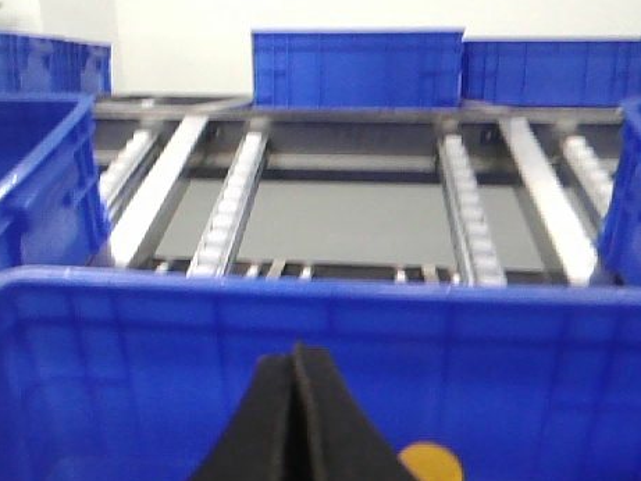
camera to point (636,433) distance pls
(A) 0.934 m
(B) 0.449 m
(B) 0.449 m
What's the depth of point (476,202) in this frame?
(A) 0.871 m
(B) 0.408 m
(A) 0.871 m
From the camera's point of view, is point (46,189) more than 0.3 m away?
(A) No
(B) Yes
(B) Yes
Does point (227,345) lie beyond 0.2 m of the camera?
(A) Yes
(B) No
(A) Yes
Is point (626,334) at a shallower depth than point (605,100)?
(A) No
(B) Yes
(B) Yes
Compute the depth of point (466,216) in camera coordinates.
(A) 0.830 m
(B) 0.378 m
(A) 0.830 m
